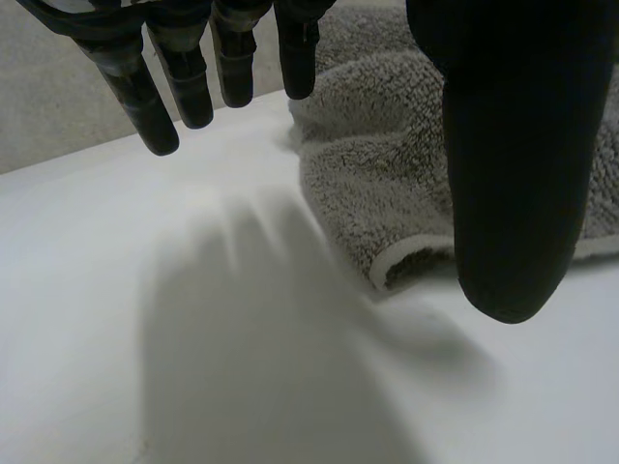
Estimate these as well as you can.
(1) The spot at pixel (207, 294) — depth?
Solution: 0.300 m.
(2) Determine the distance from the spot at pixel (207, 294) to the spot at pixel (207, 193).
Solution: 0.153 m.
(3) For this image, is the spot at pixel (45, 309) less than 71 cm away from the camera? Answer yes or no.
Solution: Yes.
